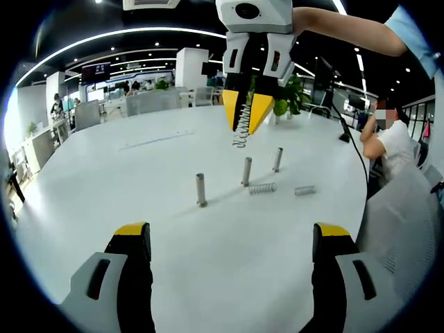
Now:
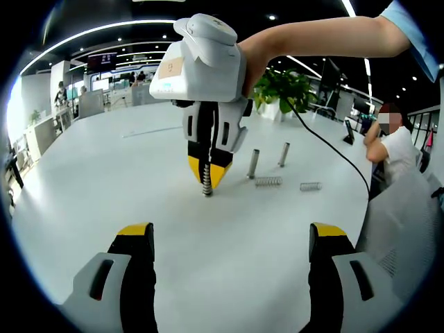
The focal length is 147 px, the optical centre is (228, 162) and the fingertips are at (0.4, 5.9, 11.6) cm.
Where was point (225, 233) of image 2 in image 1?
[221, 242]
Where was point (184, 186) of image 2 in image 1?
[181, 197]
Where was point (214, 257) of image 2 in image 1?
[213, 265]
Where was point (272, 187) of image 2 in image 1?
[267, 194]
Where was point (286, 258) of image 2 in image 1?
[284, 263]
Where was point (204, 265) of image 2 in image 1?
[203, 273]
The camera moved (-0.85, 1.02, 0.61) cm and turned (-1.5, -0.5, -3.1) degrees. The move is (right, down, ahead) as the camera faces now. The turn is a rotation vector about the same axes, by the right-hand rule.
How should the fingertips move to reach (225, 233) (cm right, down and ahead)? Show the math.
In image 1: (221, 242)
Lens distortion: too large to triangulate
Depth ≈ 17.1 cm
Right of the camera ≈ -0.4 cm
Down from the camera ≈ 9.1 cm
Offset = (right, down, depth) - fingertips = (-0.4, 9.1, 17.1) - (0.4, 5.9, 11.6) = (-0.8, 3.2, 5.5) cm
Between the fingers? no
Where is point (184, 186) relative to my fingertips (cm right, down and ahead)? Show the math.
In image 1: (181, 197)
Lens distortion: small
With the camera's turn undone = (181, 197) rotated by (1.5, 0.5, 3.1) degrees = (181, 190)
Shift in y = 190 - 186 = 4 px, too small to triangulate
Depth ≈ 23.9 cm
Right of the camera ≈ -7.4 cm
Down from the camera ≈ 4.1 cm
Offset = (right, down, depth) - fingertips = (-7.4, 4.1, 23.9) - (0.4, 5.9, 11.6) = (-7.8, -1.8, 12.3) cm
Between the fingers? no
